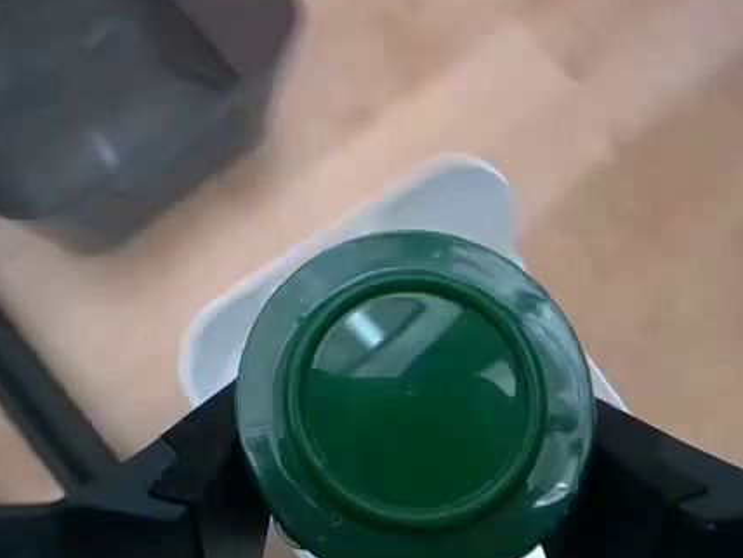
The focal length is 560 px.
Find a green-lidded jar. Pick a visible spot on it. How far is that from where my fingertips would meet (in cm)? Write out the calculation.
Where the fingertips would meet: pixel (384, 396), depth ≈ 11.0 cm
Green-lidded jar: pixel (415, 398), depth ≈ 7.1 cm
Ahead = object depth − fingertip depth = 7.1 − 11.0 = -3.9 cm
Right of the fingertips ≈ 0.0 cm
Down from the fingertips ≈ -0.6 cm
Distance = √(ahead² + right² + down²) = √((-3.9)² + 0.0² + (-0.6)²) = 3.9 cm
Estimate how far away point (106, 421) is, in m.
0.25
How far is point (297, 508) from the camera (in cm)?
7.0
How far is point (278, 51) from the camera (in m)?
0.21
